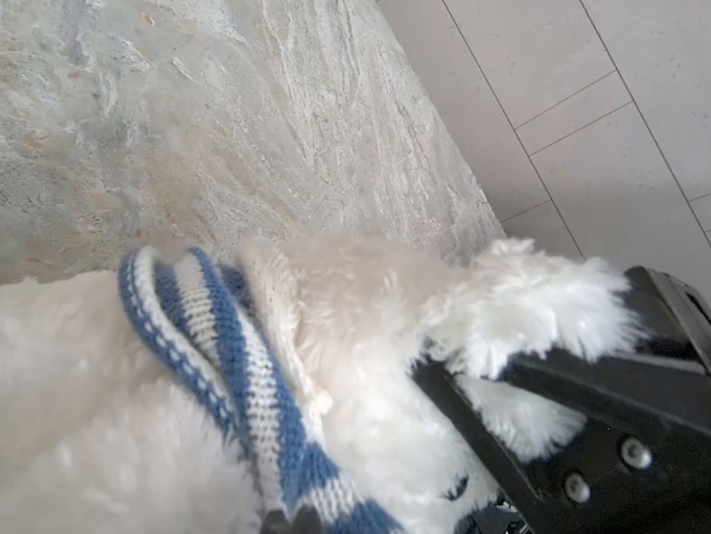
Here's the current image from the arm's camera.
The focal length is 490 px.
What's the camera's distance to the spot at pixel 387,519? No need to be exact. about 107 millimeters
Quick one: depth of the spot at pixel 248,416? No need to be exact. about 103 millimeters
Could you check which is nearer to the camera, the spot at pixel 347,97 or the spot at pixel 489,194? the spot at pixel 347,97
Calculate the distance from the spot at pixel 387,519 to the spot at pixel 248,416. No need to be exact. about 36 millimeters
